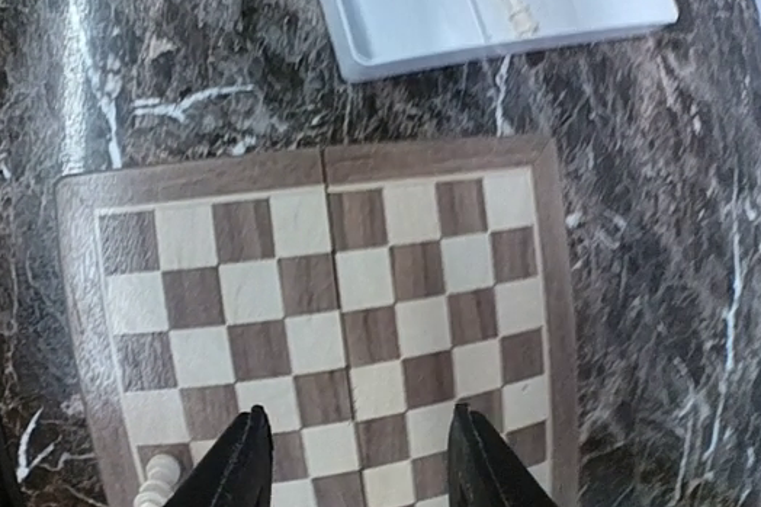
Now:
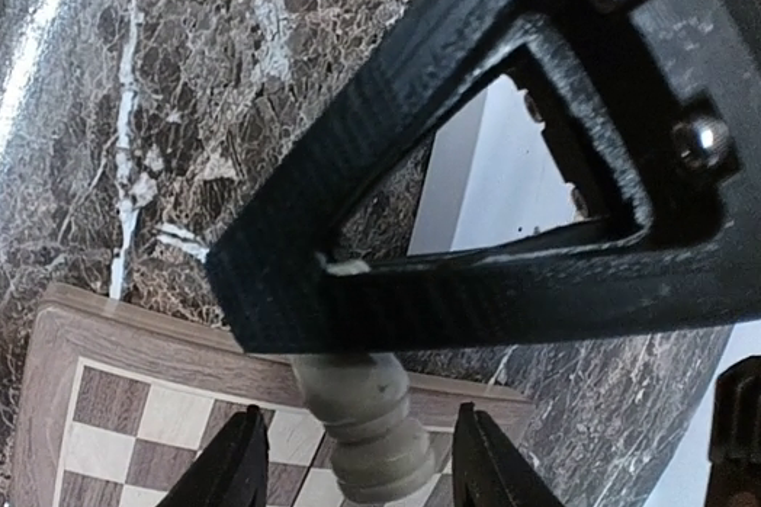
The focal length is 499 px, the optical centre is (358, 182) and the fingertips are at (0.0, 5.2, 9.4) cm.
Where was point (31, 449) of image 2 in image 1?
[82, 327]
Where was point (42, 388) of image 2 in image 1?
[73, 256]
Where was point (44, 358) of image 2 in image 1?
[67, 226]
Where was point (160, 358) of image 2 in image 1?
[153, 183]
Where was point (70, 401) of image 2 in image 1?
[97, 256]
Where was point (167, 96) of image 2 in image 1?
[107, 22]
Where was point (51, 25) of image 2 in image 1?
[20, 21]
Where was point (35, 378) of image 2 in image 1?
[66, 247]
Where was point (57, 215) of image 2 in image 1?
[60, 132]
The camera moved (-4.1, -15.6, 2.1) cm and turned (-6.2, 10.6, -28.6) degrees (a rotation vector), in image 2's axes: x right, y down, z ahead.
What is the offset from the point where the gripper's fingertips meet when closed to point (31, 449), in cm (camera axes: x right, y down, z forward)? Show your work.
Same point in image 1: (82, 327)
Lens distortion: too large to triangulate
Depth by eye: about 17.0 cm
Right of the camera: about -14.9 cm
Down from the camera: about 12.1 cm
Offset = (right, down, depth) - fingertips = (-14.9, 12.1, 17.0) - (0.0, 5.2, 9.4) = (-14.9, 6.9, 7.6) cm
Is that point where the fingertips would close? no
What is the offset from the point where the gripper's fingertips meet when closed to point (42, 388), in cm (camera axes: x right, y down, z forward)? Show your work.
Same point in image 1: (73, 256)
Lens distortion: too large to triangulate
Depth by eye: about 17.0 cm
Right of the camera: about -13.4 cm
Down from the camera: about 8.7 cm
Offset = (right, down, depth) - fingertips = (-13.4, 8.7, 17.0) - (0.0, 5.2, 9.4) = (-13.4, 3.5, 7.6) cm
Is that point where the fingertips would close? no
